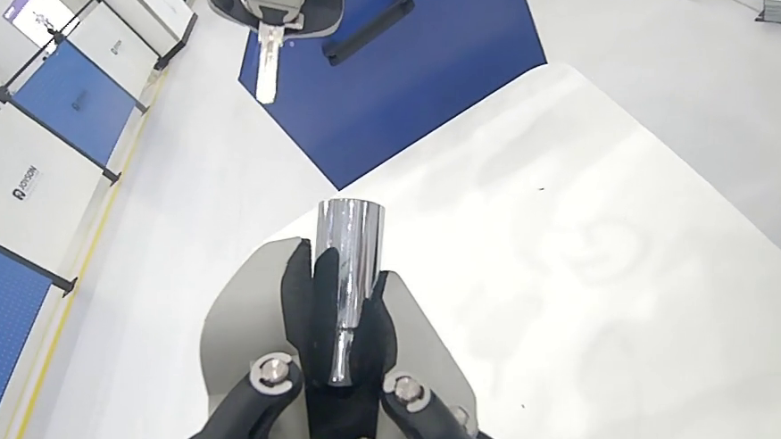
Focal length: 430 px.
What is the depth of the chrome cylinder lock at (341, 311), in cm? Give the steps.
True size ~ 5.1 cm
Edge pixels: (335, 386), (351, 198)
Size in the image = sqrt((351 - 335)**2 + (386 - 198)**2) = 189 px
Distance = focal length * true size / size in the image = 430 * 5.1 / 189 = 11.6 cm
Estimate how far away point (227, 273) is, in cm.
200.3
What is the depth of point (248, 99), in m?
3.105
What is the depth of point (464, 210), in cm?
53.4
